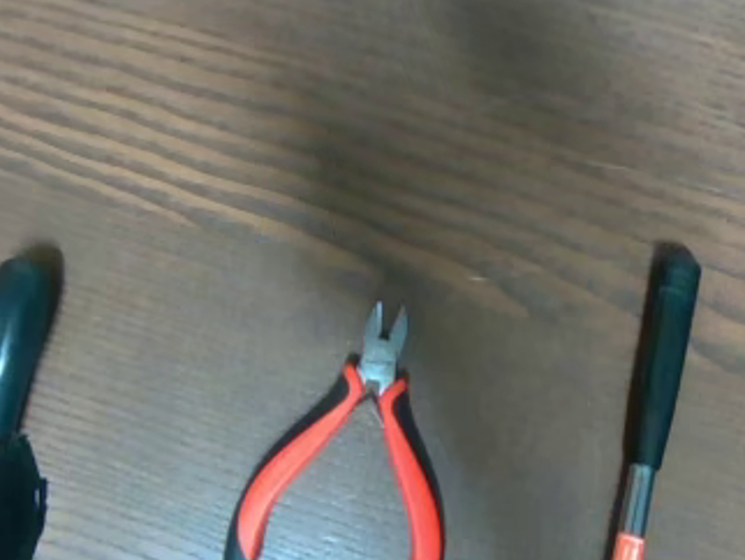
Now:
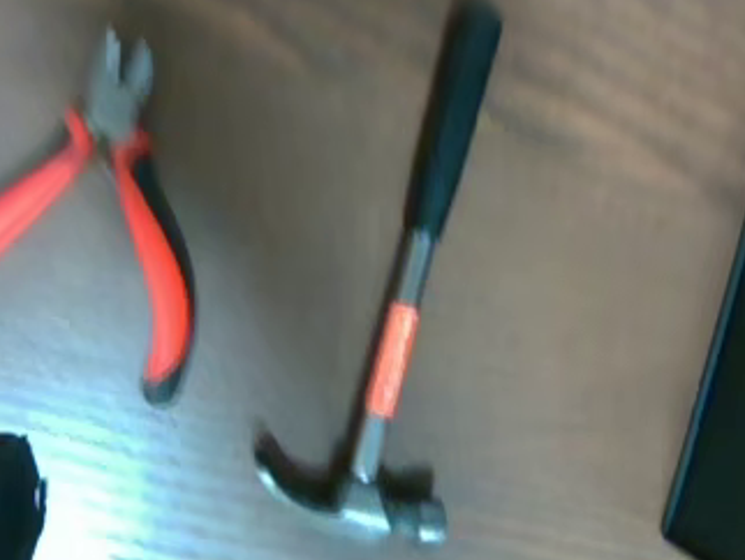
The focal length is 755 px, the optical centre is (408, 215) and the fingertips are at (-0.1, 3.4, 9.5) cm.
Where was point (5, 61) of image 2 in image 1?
[301, 328]
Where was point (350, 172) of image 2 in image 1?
[573, 409]
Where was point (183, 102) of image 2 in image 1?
[432, 352]
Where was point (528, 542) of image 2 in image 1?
out of view
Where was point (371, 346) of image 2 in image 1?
out of view
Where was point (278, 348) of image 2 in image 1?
out of view
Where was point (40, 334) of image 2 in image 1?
[318, 551]
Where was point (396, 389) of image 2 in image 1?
out of view
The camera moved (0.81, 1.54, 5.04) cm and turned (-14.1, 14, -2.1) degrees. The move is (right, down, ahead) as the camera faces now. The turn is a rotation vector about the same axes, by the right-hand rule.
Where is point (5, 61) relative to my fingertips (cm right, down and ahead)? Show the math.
Same point in image 1: (301, 328)
Lens distortion: small
Without the rotation = (301, 328) rotated by (14.1, -14, 2.1) degrees = (101, 134)
Disparity in x = 101 − 5 = 96 px
Pixels from centre = 101 − 408 = -307 px
Depth = (focal length × move right − pixels from centre × move ahead) / disparity = (755 × 0.81 − (-307) × 5.04) / 96 = (611.55 − (-1547.28)) / 96 = 2158.83 / 96 = 22.5 cm
Right of the camera = (x − centre x) × depth / focal length = (5 − 408) × 22.5 / 755 = -12.0 cm
Down from the camera = (y − centre y) × depth / focal length = (61 − 215) × 22.5 / 755 = -4.6 cm
From the fingertips = (right, down, depth) − fingertips = (-12.0, -4.6, 22.5) − (-0.1, 3.4, 9.5) = (-11.9, -8.0, 13.0) cm
Between the fingers? no
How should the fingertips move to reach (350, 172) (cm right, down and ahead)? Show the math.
Same point in image 1: (573, 409)
Lens distortion: small
Without the rotation = (573, 409) rotated by (14.1, -14, 2.1) degrees = (379, 218)
Disparity in y = 218 − 172 = 46 px
Pixels from centre = 218 − 215 = 3 px
Depth = (focal length × move down − pixels from centre × move ahead) / disparity = (755 × 1.54 − 3 × 5.04) / 46 = (1162.7 − 15.12) / 46 = 1147.58 / 46 = 24.9 cm
Right of the camera = (x − centre x) × depth / focal length = (350 − 408) × 24.9 / 755 = -1.9 cm
Down from the camera = (y − centre y) × depth / focal length = (172 − 215) × 24.9 / 755 = -1.4 cm
From the fingertips = (right, down, depth) − fingertips = (-1.9, -1.4, 24.9) − (-0.1, 3.4, 9.5) = (-1.8, -4.8, 15.4) cm
Between the fingers? no
